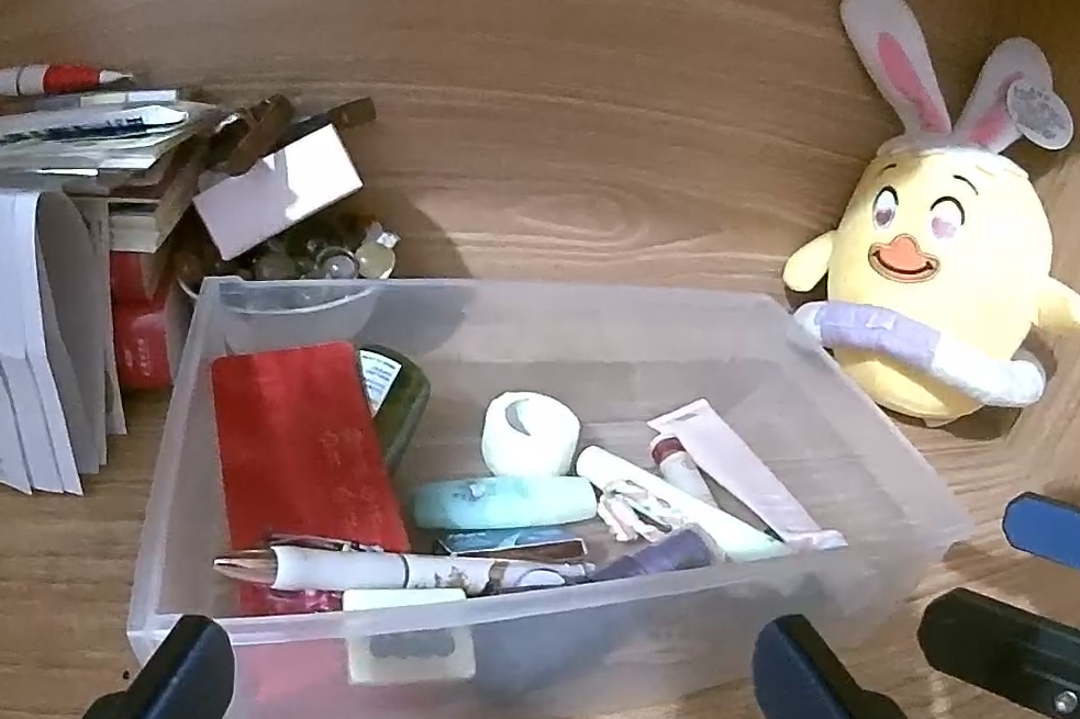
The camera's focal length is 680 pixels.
(1) Does the white tape roll have a width smaller than 3 centimeters?
Solution: No.
(2) Relative to the white label located at [381, 373], where is the white tape roll located at [527, 433] along the camera's left/right, up/down and forward/back axes?
Solution: Right: 5.6 centimeters / down: 2.2 centimeters / forward: 4.9 centimeters.
